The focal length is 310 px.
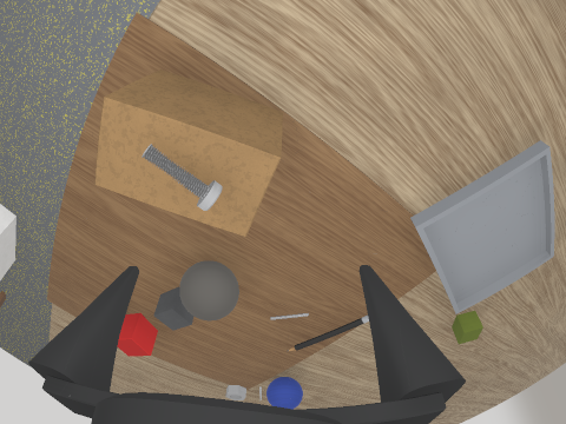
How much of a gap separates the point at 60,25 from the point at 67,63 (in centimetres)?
16.8

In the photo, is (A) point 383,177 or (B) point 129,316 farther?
(B) point 129,316

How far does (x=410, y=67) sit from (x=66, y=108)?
1.383 m

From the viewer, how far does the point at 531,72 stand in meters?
0.178

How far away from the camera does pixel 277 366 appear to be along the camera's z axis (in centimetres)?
42.0

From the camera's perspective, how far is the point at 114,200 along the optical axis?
25.4 centimetres

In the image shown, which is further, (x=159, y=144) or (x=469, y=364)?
(x=469, y=364)

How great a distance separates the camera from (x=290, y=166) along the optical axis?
0.235m

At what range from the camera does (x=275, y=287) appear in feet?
1.031

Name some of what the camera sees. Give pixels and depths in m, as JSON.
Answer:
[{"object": "pencil", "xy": [330, 333], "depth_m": 0.357}, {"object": "tray", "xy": [492, 229], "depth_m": 0.266}, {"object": "bolt", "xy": [184, 178], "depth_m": 0.139}, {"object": "ball", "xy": [209, 290], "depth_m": 0.250}, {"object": "box", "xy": [193, 140], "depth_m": 0.139}, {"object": "cube", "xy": [172, 310], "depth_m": 0.293}]

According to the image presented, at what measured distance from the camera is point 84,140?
0.219m

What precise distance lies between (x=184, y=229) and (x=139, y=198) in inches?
4.55

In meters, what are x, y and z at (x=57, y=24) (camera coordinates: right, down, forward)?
(-0.921, -0.747, 0.835)

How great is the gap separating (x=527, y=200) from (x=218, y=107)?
0.994 ft

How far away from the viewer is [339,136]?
8.72 inches

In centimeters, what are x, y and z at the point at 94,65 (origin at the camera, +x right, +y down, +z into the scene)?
(-74.6, -57.1, 95.6)

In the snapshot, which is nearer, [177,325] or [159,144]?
[159,144]

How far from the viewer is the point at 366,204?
0.254 meters
